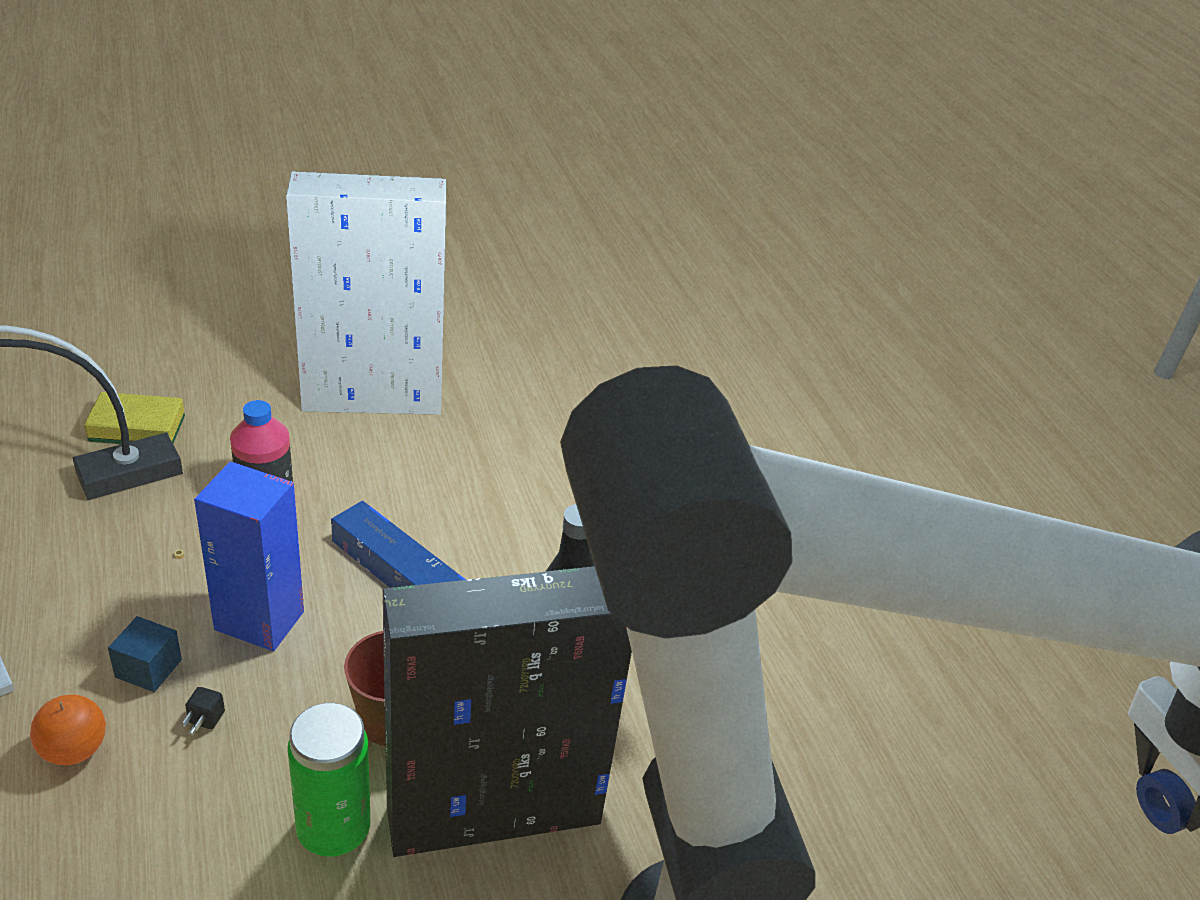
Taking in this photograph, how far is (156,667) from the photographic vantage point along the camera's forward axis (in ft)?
3.915

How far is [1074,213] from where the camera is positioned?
2.215m

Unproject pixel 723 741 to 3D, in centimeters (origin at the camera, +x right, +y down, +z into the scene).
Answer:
(8.0, 18.9, 78.7)

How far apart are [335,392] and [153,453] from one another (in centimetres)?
23.5

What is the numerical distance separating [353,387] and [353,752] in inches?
25.11

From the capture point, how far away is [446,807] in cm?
106.3

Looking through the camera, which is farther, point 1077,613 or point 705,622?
point 1077,613

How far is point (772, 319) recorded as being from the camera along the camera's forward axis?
184.0 centimetres

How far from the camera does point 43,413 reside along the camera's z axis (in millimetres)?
1507

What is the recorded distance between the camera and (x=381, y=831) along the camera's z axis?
1.113 meters

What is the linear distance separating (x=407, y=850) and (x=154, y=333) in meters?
0.882

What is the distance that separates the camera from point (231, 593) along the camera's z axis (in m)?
1.223

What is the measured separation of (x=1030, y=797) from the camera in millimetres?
1216

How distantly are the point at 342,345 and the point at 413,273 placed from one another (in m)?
0.138

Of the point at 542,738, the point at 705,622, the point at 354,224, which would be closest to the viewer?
the point at 705,622

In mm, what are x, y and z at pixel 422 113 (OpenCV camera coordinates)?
(-331, -627, 2257)

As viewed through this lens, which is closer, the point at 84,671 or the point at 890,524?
the point at 890,524
